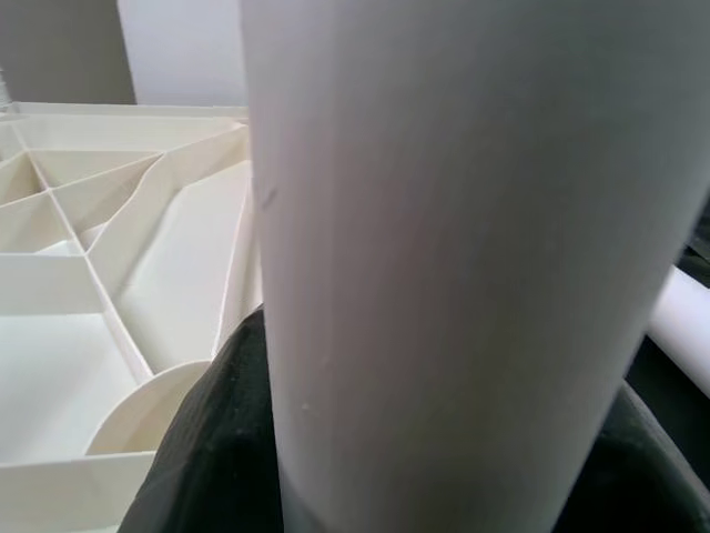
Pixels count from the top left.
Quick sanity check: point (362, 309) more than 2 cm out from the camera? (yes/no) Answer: yes
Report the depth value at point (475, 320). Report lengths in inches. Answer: 2.0 in
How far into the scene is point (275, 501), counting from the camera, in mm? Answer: 61 mm
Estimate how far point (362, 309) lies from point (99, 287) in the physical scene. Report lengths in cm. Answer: 18.6 cm
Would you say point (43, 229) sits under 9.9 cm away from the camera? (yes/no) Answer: no
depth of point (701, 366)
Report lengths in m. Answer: 0.167 m
